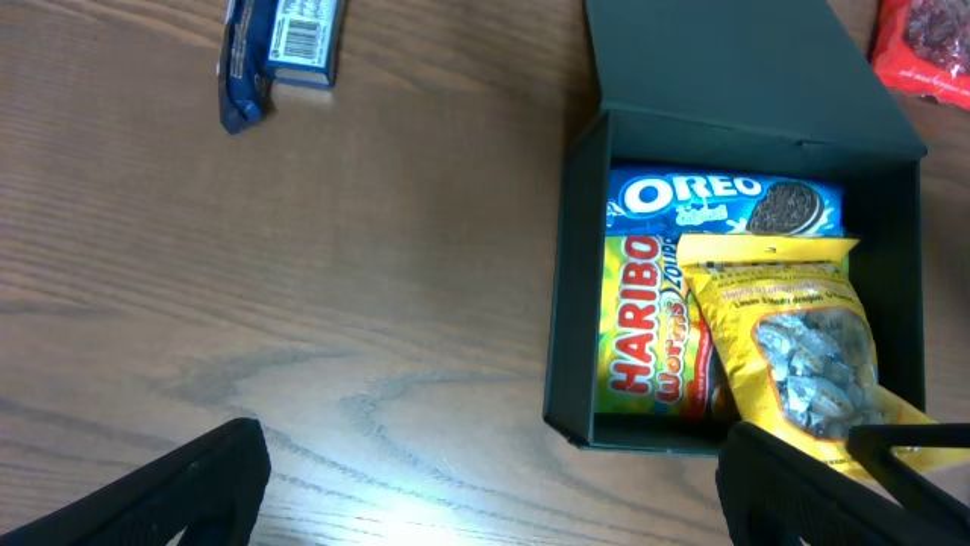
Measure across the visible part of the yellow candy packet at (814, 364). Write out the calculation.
Real span ≈ 14.2 cm
Opposite edges: (759, 235), (863, 479)
Apparent span = √((863 − 759)² + (479 − 235)²) = 265 px
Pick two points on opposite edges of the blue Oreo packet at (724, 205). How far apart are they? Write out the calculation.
Real span ≈ 3.8 cm
Opposite edges: (723, 232), (726, 171)
Apparent span = √((726 − 723)² + (232 − 171)²) = 61 px
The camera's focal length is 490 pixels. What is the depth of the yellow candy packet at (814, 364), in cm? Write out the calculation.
Depth = focal length × real span ÷ apparent span = 490 × 14.2 ÷ 265 = 26.3 cm
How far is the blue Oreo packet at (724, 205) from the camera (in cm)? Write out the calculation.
Depth = focal length × real span ÷ apparent span = 490 × 3.8 ÷ 61 = 30.5 cm
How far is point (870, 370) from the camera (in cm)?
27.6
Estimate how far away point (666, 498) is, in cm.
32.6
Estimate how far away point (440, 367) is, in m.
0.32
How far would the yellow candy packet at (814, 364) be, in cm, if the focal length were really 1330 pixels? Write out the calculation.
Depth = focal length × real span ÷ apparent span = 1330 × 14.2 ÷ 265 = 71.3 cm
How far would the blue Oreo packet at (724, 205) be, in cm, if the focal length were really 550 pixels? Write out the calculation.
Depth = focal length × real span ÷ apparent span = 550 × 3.8 ÷ 61 = 34.3 cm
